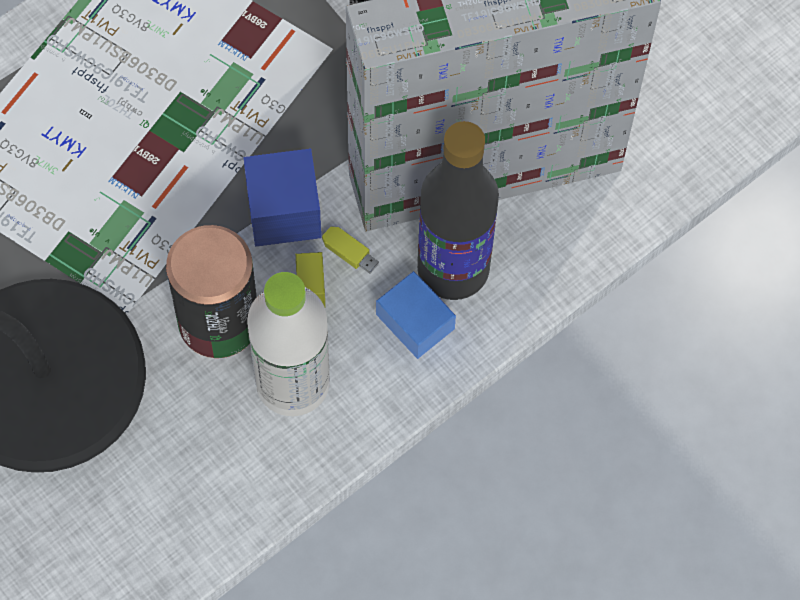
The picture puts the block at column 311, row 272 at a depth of 5.9 ft.
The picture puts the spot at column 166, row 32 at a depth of 6.3 ft.
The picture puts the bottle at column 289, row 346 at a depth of 5.4 ft.
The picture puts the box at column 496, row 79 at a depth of 5.4 ft.
